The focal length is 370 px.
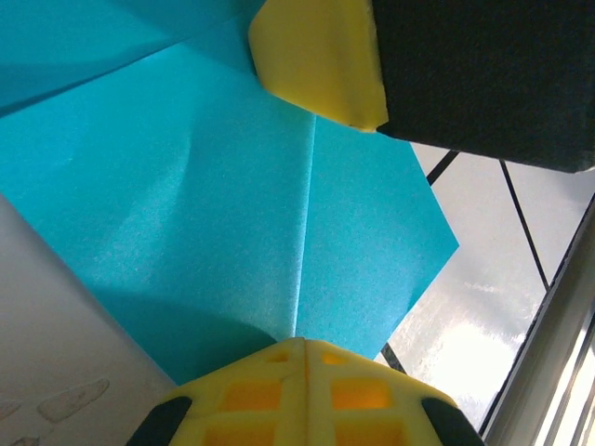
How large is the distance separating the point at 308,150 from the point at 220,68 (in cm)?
3.0

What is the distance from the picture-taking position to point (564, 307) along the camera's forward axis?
0.197 m

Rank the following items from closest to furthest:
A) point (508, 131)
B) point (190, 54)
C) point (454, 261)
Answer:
point (508, 131) → point (190, 54) → point (454, 261)

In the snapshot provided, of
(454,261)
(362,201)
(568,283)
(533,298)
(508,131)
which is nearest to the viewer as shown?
(508,131)

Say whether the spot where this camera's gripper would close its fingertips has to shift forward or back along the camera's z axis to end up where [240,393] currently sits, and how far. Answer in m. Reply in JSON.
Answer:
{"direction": "back", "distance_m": 0.022}

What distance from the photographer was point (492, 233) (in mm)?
155

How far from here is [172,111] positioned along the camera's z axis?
7.8 centimetres

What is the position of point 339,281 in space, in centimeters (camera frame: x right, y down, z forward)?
(1.3, 1.6, 10.5)

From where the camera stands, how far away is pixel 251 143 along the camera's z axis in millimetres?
89

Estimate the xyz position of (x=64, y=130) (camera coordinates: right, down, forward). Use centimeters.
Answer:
(-4.2, -1.7, 6.7)

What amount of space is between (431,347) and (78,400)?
0.109 m

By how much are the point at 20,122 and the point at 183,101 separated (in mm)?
30

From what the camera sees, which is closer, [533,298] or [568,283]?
[533,298]

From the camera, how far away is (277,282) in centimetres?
9.3

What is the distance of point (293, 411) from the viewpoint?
60 millimetres

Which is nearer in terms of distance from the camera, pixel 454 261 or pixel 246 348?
pixel 246 348

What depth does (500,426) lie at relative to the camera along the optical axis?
156 mm

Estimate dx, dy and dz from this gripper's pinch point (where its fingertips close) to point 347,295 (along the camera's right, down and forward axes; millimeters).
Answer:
(13, -14, 13)

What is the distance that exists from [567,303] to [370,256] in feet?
0.513

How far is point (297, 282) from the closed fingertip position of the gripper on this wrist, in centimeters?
1.9

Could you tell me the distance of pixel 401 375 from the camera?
0.236 ft

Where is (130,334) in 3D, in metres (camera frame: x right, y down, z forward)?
(-0.033, 0.022, 0.073)

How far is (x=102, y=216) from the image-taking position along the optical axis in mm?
71

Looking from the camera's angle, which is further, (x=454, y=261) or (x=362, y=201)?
(x=454, y=261)

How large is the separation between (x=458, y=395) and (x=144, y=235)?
0.428 ft

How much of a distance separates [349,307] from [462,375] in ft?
0.228

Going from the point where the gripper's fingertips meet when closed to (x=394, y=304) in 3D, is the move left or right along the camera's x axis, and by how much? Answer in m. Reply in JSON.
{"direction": "right", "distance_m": 0.030}
